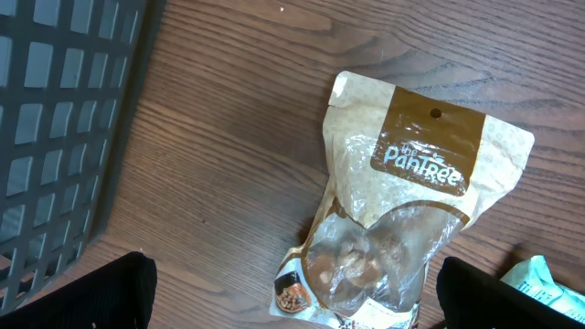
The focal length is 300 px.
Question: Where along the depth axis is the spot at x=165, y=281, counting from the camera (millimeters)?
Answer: 332 mm

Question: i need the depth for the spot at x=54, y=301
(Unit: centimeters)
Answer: 6 cm

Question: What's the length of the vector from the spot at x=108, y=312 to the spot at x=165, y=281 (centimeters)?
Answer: 29 cm

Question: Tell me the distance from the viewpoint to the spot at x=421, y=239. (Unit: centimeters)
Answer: 22 cm

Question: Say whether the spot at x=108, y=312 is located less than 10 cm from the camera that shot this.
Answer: yes

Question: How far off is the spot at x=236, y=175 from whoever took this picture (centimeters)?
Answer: 29 cm

